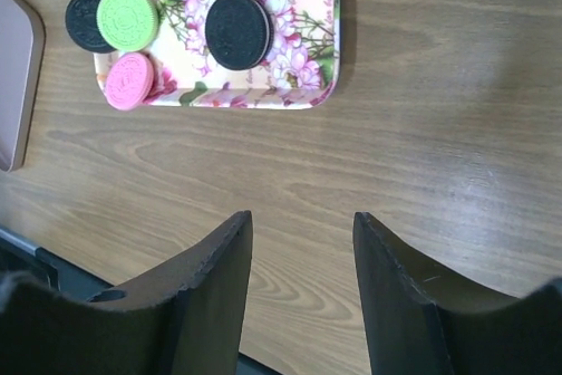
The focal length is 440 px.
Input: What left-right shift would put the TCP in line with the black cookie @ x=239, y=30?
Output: Looks like 0.038 m to the left.
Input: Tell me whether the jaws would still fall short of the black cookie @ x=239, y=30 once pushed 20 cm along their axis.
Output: No
